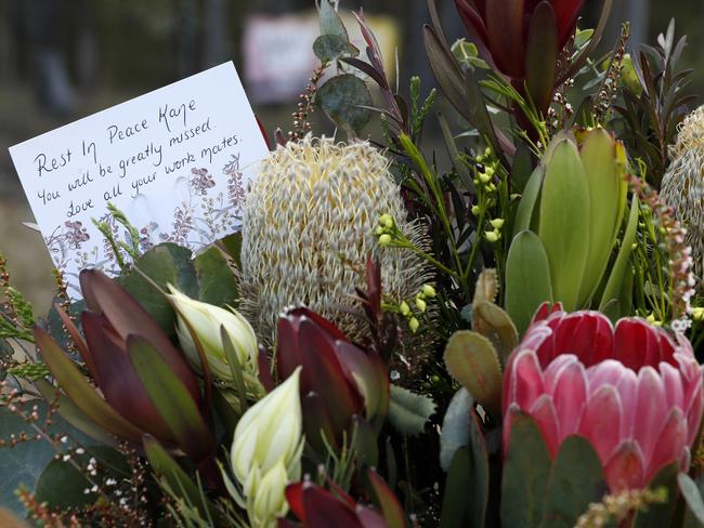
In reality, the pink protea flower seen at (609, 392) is 0.081 m wide.
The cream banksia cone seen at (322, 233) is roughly 0.097 m across.
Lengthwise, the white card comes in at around 0.133 m.
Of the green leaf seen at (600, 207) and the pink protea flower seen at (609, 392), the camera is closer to the pink protea flower.
